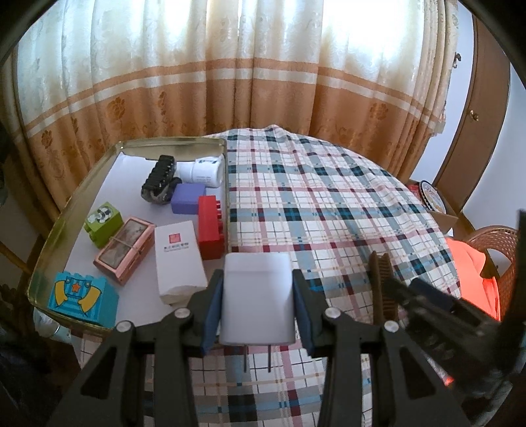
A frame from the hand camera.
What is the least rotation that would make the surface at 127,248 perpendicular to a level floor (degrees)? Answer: about 82 degrees
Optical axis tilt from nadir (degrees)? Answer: about 45 degrees
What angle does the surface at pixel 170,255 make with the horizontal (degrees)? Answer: about 5 degrees
